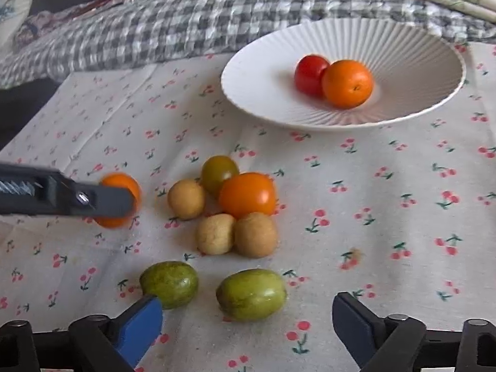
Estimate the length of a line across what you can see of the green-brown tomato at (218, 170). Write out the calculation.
Physical size: about 2.9 cm
Endpoints: (204, 188), (230, 157)
Size in pixels = sqrt((230 - 204)^2 + (188 - 157)^2) = 40 px
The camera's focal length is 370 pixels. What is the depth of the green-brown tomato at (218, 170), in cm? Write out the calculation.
Depth = focal length * physical size / size in pixels = 370 * 2.9 / 40 = 26.8 cm
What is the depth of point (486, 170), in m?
0.22
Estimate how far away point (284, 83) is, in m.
0.33
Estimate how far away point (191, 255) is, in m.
0.23
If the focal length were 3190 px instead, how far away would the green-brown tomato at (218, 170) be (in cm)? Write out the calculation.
Depth = focal length * physical size / size in pixels = 3190 * 2.9 / 40 = 231.3 cm
